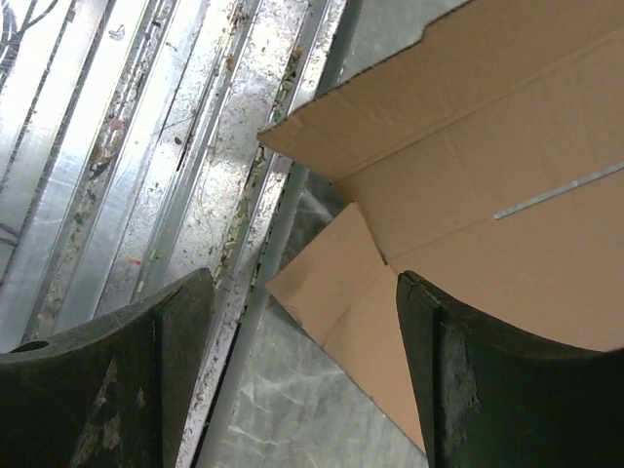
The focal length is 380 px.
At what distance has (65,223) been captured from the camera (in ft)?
0.444

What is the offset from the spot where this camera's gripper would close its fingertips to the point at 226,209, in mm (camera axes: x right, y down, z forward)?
(-37, -26, 18)

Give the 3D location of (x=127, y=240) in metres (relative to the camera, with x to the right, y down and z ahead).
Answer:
(-0.074, 0.004, 0.148)

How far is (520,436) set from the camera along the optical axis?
0.205 feet

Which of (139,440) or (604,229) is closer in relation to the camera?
(139,440)

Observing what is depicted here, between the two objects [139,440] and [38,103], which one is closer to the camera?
[139,440]

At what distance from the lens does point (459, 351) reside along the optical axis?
8.3 centimetres

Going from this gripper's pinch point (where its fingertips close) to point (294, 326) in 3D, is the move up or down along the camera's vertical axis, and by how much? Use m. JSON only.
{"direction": "down", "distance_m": 0.032}

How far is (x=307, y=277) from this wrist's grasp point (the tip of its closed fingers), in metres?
0.032

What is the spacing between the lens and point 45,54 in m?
0.128

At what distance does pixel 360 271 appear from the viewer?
20.6 cm

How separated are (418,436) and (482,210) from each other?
17.3cm

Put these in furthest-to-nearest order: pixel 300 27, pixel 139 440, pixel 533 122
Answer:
pixel 300 27 → pixel 533 122 → pixel 139 440

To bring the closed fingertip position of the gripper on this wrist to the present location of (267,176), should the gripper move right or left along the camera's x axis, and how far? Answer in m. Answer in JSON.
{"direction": "left", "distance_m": 0.021}

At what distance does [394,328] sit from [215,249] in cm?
12.5

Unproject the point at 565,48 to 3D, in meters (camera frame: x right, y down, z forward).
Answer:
(0.081, -0.060, 0.124)

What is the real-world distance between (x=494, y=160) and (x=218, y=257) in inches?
4.99

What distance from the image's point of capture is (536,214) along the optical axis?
178 mm

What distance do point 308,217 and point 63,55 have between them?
0.117 metres

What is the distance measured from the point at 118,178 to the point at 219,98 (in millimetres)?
52

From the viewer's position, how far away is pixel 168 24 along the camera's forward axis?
5.76 inches

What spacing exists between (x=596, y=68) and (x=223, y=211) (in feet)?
0.498

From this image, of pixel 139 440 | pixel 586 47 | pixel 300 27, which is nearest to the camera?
pixel 139 440

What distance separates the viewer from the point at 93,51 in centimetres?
13.4

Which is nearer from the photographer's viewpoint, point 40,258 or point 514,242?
point 40,258

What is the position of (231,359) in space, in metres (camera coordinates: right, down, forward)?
(-0.041, 0.060, 0.179)

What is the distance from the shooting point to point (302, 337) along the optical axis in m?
0.200
